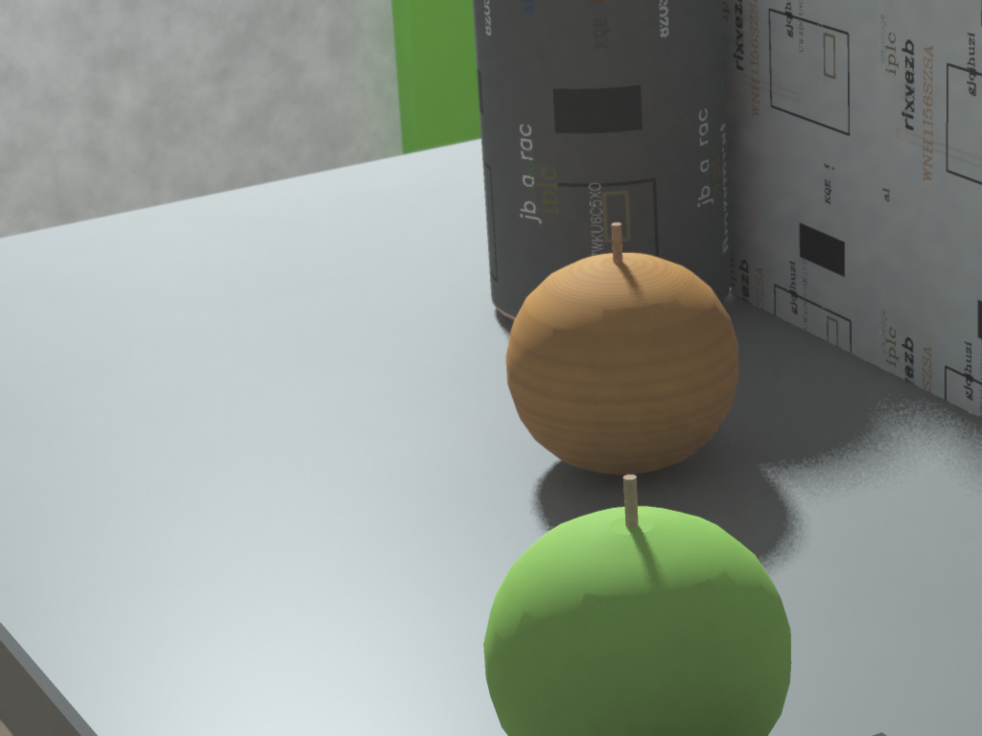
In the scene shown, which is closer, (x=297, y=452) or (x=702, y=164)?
(x=297, y=452)

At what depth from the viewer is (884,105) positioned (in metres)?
0.667

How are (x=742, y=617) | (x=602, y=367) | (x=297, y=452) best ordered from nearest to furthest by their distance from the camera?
(x=742, y=617) → (x=602, y=367) → (x=297, y=452)

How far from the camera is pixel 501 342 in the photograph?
73.6 centimetres

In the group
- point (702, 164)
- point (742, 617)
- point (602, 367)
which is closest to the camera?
point (742, 617)

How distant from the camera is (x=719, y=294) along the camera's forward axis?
29.28 inches

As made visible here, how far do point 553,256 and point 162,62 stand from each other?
2770 mm

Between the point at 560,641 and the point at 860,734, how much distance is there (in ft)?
0.268

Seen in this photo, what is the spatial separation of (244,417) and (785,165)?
174 mm

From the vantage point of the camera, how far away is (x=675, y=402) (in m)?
0.611

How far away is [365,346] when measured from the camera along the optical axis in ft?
2.429

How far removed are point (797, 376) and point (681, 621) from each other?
0.248 m

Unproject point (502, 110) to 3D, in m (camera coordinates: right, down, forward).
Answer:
(0.004, -0.075, 0.719)

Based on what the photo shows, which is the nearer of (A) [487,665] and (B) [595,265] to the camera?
(A) [487,665]

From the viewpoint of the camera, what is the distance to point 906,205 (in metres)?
0.668

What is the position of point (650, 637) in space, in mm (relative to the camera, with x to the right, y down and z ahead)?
(30, 50, 456)

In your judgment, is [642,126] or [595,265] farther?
[642,126]

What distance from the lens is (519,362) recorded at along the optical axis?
62.3 cm

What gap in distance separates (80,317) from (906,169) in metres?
0.272

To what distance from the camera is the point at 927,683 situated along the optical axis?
1.722 feet

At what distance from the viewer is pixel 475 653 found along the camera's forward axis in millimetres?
550

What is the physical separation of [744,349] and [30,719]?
25.1cm

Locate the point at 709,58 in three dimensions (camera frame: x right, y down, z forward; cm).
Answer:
(6.3, -9.0, 71.5)
